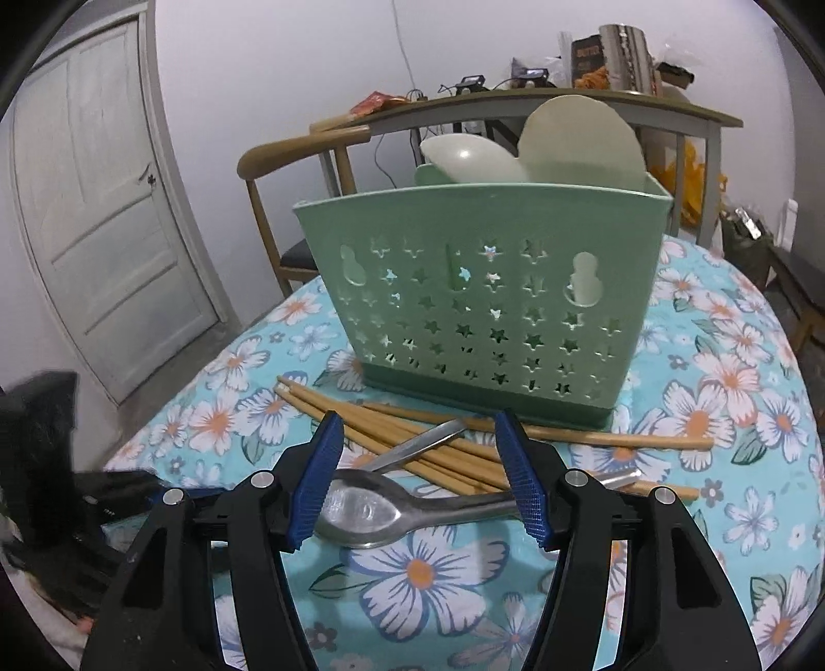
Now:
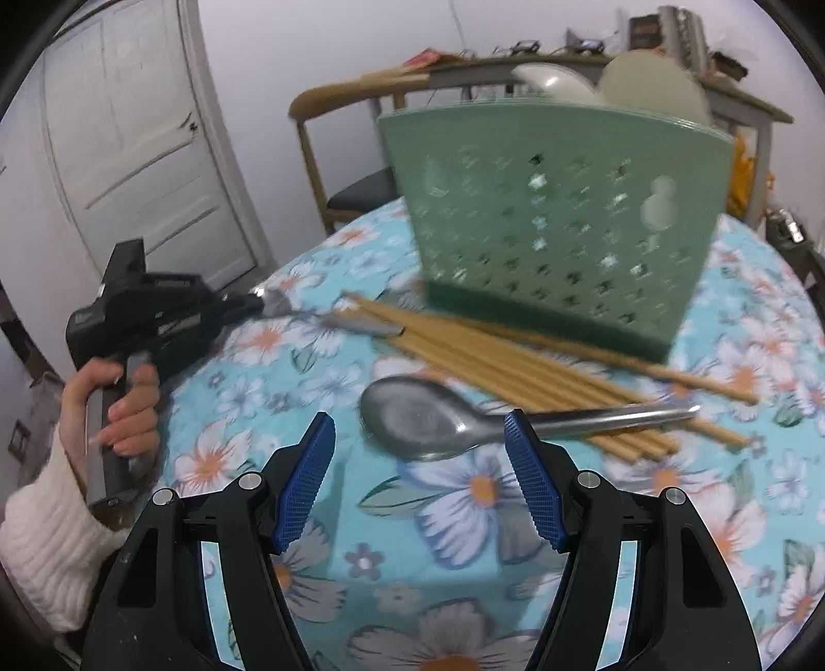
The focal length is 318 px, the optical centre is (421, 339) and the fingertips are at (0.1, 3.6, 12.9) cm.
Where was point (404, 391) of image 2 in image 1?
[342, 483]
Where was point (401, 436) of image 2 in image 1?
[343, 526]
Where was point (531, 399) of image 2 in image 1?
[464, 483]
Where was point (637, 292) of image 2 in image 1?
[569, 366]
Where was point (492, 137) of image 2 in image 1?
[401, 226]
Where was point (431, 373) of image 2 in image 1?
[367, 463]
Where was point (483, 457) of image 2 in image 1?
[419, 542]
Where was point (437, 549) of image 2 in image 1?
[382, 626]
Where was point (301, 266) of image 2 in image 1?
[247, 343]
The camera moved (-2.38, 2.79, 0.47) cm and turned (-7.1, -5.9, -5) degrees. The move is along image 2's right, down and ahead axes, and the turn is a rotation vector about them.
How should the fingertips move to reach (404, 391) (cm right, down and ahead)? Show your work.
In image 1: (342, 483)
Lens distortion: too large to triangulate
Depth by eye ~ 16.2 cm
Right of the camera = (x - centre x) * depth / focal length = (404 - 421) * 16.2 / 318 = -0.9 cm
Down from the camera = (y - centre y) * depth / focal length = (391 - 339) * 16.2 / 318 = 2.6 cm
Offset = (right, down, depth) - fingertips = (-0.9, 2.6, 16.2) - (0.1, 3.6, 12.9) = (-1.0, -1.0, 3.3) cm
Is that point where the fingertips would close? no
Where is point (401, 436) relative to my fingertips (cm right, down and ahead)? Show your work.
In image 1: (343, 526)
Lens distortion: too large to triangulate
Depth by eye ~ 15.0 cm
Right of the camera = (x - centre x) * depth / focal length = (401 - 421) * 15.0 / 318 = -0.9 cm
Down from the camera = (y - centre y) * depth / focal length = (436 - 339) * 15.0 / 318 = 4.6 cm
Offset = (right, down, depth) - fingertips = (-0.9, 4.6, 15.0) - (0.1, 3.6, 12.9) = (-1.0, 1.0, 2.1) cm
Is that point where the fingertips would close? no
